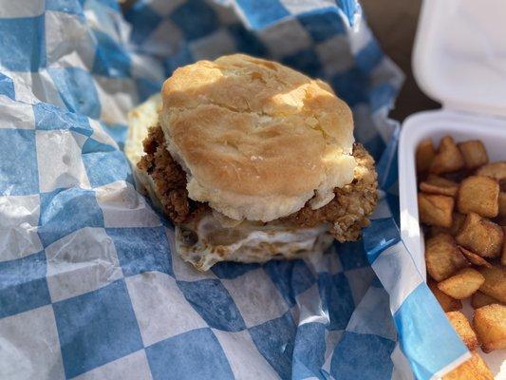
Query: More than 20 cm between the camera and the biscuit sandwich?
[A] Yes
[B] No
Result: A
Query: Depth reading at the diced potato cube at (x=491, y=327)?
[A] 37.5 cm
[B] 18.1 cm
Result: A
Query: What's the camera depth reading for the sandwich filling?
[A] 39.1 cm
[B] 82.3 cm
[C] 18.5 cm
Result: A
Query: distance from camera to pixel (x=250, y=94)?
[A] 39.5 cm
[B] 60.0 cm
Result: A
Query: How far from the camera would you say pixel (x=62, y=244) is?
[A] 61.0 cm
[B] 36.1 cm
Result: B
Query: 21 cm: is pixel (x=195, y=225) farther than that from the camera?
[A] No
[B] Yes
Result: B
